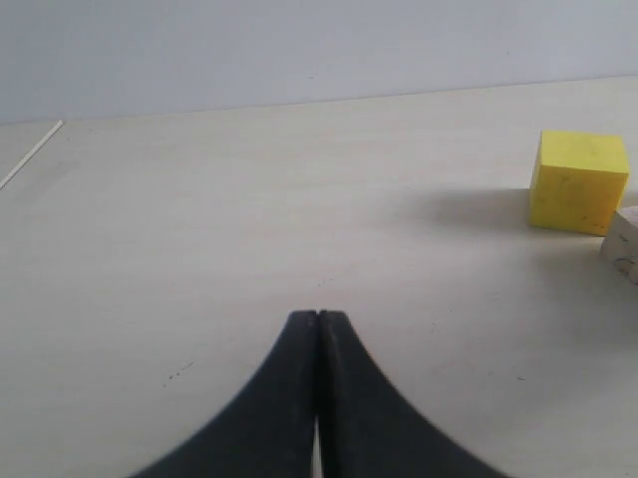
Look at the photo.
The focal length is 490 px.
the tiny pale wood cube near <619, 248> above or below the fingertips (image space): above
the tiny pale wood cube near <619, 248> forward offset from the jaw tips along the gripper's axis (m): 0.227
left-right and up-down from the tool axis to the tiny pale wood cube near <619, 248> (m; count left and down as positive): (-0.217, 0.075)
